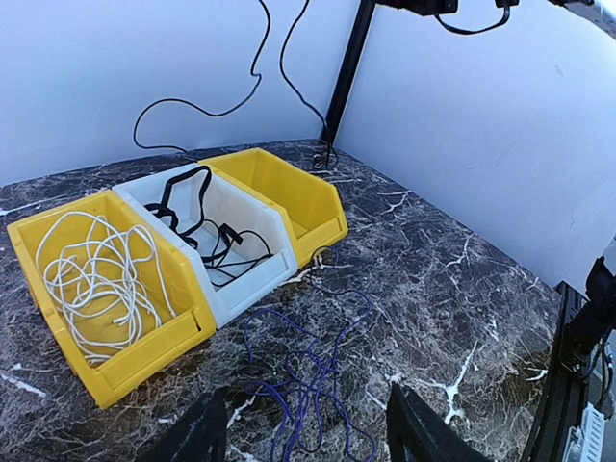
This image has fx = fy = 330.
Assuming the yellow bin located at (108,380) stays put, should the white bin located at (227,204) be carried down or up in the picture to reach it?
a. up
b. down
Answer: b.
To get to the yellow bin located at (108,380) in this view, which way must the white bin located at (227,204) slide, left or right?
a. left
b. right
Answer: a.
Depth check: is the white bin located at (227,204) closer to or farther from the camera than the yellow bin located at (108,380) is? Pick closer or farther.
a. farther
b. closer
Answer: a.
